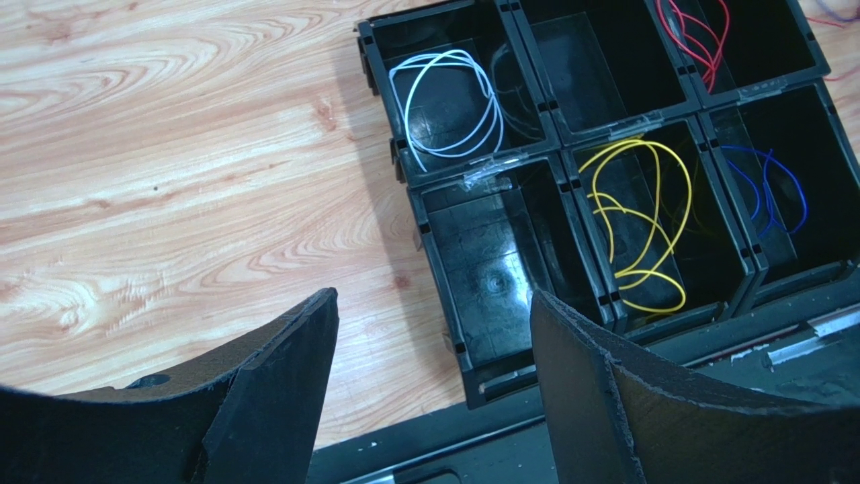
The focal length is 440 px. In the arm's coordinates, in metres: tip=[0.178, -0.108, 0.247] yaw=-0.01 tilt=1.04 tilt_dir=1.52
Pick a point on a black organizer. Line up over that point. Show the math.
Black organizer: at (598, 85)
Spot straight below the gripper: (418, 310)
Gap right in the picture ≈ 0.172 m
Gap up in the picture ≈ 0.219 m
Picture right, in the arm's axes = (cos(yaw), sin(yaw)) = (cos(-0.01), sin(-0.01)) = (1.000, -0.010)
Picture up, in the arm's axes = (-sin(yaw), cos(yaw)) = (0.010, 1.000)
Move = gap right * picture right + gap up * picture up = 0.172 * (1.000, -0.010) + 0.219 * (0.010, 1.000) = (0.174, 0.217) m
Target = tip + move = (0.178, -0.108) + (0.174, 0.217) = (0.352, 0.109) m
Distance to move = sqrt(0.174^2 + 0.217^2) = 0.278 m
Lined up before moving (within 0.02 m)? 0.278 >= 0.02, so no
